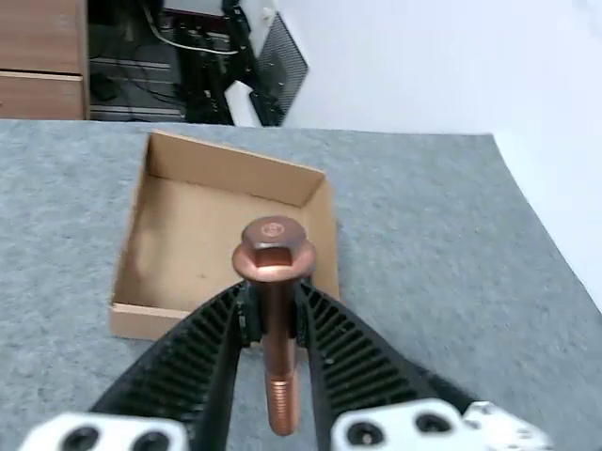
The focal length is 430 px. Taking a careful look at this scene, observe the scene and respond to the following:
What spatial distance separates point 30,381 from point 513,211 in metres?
0.635

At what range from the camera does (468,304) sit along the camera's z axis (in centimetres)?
52.1

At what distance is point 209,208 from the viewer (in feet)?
1.619

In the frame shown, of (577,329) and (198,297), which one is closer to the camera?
(198,297)

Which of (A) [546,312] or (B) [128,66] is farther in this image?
(B) [128,66]

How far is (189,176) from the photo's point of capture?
495 mm

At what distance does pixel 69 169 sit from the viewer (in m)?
0.471

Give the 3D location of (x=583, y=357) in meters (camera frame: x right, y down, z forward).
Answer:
(0.356, 0.167, 0.518)

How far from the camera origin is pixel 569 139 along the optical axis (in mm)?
596

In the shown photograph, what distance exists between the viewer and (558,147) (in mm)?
609

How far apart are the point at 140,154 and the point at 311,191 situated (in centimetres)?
20.8

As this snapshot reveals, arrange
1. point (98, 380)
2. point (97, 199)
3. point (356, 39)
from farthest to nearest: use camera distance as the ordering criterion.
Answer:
point (356, 39) → point (97, 199) → point (98, 380)

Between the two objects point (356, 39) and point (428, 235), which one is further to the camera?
point (356, 39)

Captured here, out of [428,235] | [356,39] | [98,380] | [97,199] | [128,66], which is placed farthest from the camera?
[128,66]

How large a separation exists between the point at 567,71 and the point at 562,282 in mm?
286

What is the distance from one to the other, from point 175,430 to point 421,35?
2.660 ft

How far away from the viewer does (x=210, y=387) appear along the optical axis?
8.9 centimetres

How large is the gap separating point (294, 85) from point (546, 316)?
2.616 ft

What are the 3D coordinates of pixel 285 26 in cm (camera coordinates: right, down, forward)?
(-1.1, -49.7, 110.3)

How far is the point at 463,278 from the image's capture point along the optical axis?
1.782ft

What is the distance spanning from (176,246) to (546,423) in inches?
17.26

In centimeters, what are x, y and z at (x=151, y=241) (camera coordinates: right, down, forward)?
(-14.5, 2.3, 45.1)

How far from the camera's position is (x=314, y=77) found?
107.4cm
